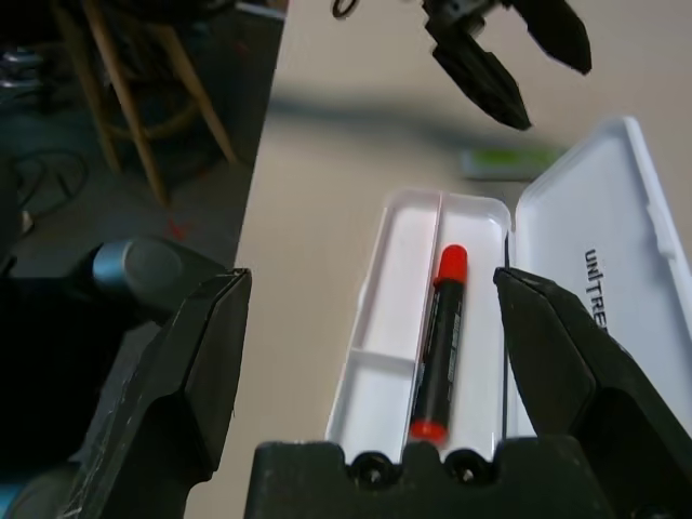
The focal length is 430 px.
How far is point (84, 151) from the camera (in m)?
1.688
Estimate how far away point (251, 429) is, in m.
0.217
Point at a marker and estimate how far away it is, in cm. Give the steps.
Pixel: (436, 370)
Opposite edges: (425, 342), (459, 346)
Apparent span = sqrt((459 - 425)^2 + (346 - 342)^2) = 34 px
True span ≈ 1.8 cm
Distance from the camera = focal length * true span / apparent span = 430 * 1.8 / 34 = 22.8 cm
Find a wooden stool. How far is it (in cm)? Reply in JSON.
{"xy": [141, 134], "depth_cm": 135.5}
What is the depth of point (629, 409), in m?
0.071
